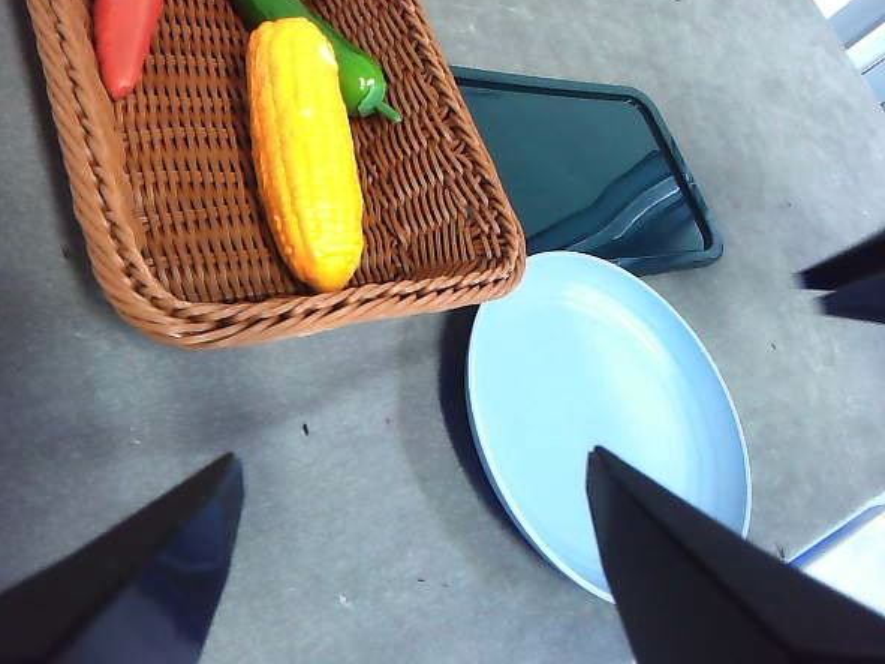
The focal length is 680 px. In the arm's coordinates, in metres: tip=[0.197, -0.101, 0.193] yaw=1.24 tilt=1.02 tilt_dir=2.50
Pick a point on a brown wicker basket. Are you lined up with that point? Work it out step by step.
Brown wicker basket: at (184, 258)
Going straight down, the gripper lands at: (205, 621)
Error right in the image ~ -0.039 m
Error up in the image ~ 0.140 m
Image right, in the arm's axes = (cos(yaw), sin(yaw)) = (cos(1.24), sin(1.24)) = (0.325, 0.946)
Image up, in the arm's axes = (-sin(yaw), cos(yaw)) = (-0.946, 0.325)
Move = error right * image right + error up * image up = -0.039 * (0.325, 0.946) + 0.140 * (-0.946, 0.325) = (-0.145, 0.009) m
Goal = tip + move = (0.197, -0.101) + (-0.145, 0.009) = (0.052, -0.092) m
Distance to move = sqrt((-0.145)**2 + 0.009**2) = 0.145 m
Lined up (within 0.02 m)? 0.145 >= 0.02, so no
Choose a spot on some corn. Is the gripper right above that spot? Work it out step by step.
Corn: at (304, 158)
Going straight down, the gripper lands at: (205, 621)
Error right in the image ~ -0.002 m
Error up in the image ~ 0.178 m
Image right, in the arm's axes = (cos(yaw), sin(yaw)) = (cos(1.24), sin(1.24)) = (0.325, 0.946)
Image up, in the arm's axes = (-sin(yaw), cos(yaw)) = (-0.946, 0.325)
Move = error right * image right + error up * image up = -0.002 * (0.325, 0.946) + 0.178 * (-0.946, 0.325) = (-0.169, 0.056) m
Goal = tip + move = (0.197, -0.101) + (-0.169, 0.056) = (0.028, -0.045) m
Distance to move = sqrt((-0.169)**2 + 0.056**2) = 0.178 m
Lined up (within 0.02 m)? 0.178 >= 0.02, so no
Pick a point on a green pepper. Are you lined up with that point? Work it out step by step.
Green pepper: at (261, 0)
Going straight down, the gripper lands at: (205, 621)
Error right in the image ~ -0.032 m (measured in the arm's xy plane; from this camera angle, the point appears right of the landing spot)
Error up in the image ~ 0.294 m
Image right, in the arm's axes = (cos(yaw), sin(yaw)) = (cos(1.24), sin(1.24)) = (0.325, 0.946)
Image up, in the arm's axes = (-sin(yaw), cos(yaw)) = (-0.946, 0.325)
Move = error right * image right + error up * image up = -0.032 * (0.325, 0.946) + 0.294 * (-0.946, 0.325) = (-0.289, 0.065) m
Goal = tip + move = (0.197, -0.101) + (-0.289, 0.065) = (-0.092, -0.036) m
Distance to move = sqrt((-0.289)**2 + 0.065**2) = 0.296 m
Lined up (within 0.02 m)? 0.296 >= 0.02, so no
